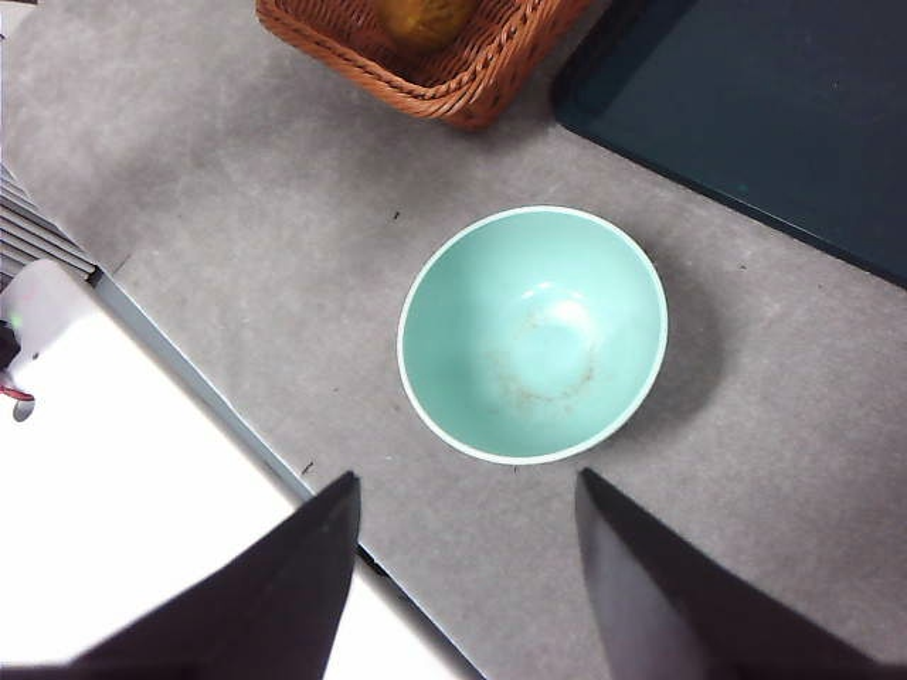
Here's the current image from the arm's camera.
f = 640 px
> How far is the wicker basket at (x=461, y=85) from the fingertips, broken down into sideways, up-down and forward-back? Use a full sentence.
Using the gripper's own axes, the move from the fingertips to the wicker basket is 2 millimetres to the left, 74 millimetres up and 246 millimetres forward.
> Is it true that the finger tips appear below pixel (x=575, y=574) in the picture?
No.
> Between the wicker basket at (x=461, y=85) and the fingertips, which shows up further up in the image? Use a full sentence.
The wicker basket at (x=461, y=85) is further up in the image.
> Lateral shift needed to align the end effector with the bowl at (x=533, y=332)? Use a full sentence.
Lining my fingers up with the bowl takes a sideways move of 35 millimetres to the right.
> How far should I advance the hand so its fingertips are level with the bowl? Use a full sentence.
The forward distance from the fingertips along the tool axis to the bowl is 205 millimetres.
